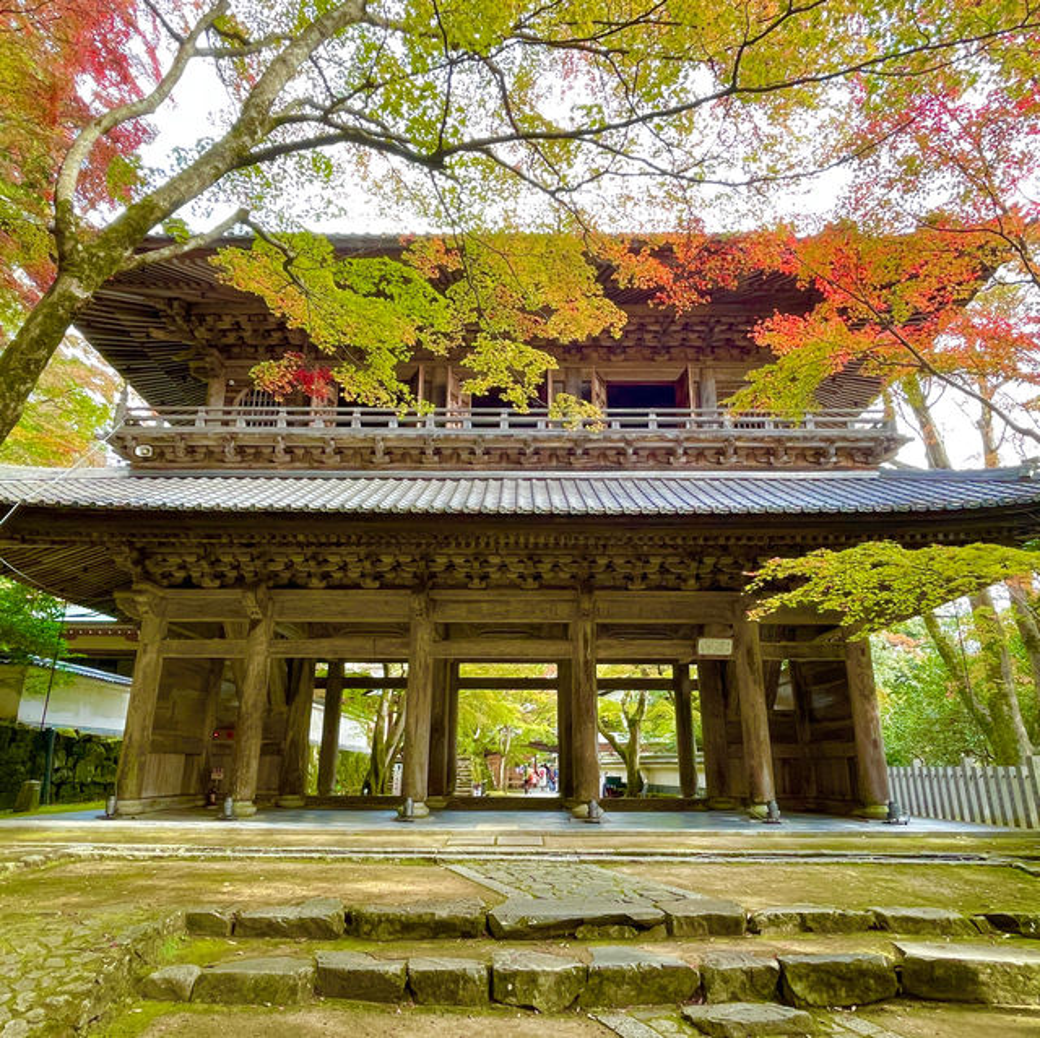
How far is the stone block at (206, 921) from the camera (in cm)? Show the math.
Opposite edges: (184, 921), (234, 923)
True size ≈ 33.6 cm
Size in pixels = √((234 - 184)² + (923 - 921)²) = 50 px
Focal length ≈ 650 px
Depth = focal length × true size / size in pixels = 650 × 33.6 / 50 = 436.8 cm
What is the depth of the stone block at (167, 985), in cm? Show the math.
Opposite edges: (141, 983), (195, 983)
True size ≈ 29.4 cm
Size in pixels = 195 - 141 = 54 px
Depth = focal length × true size / size in pixels = 650 × 29.4 / 54 = 353.9 cm
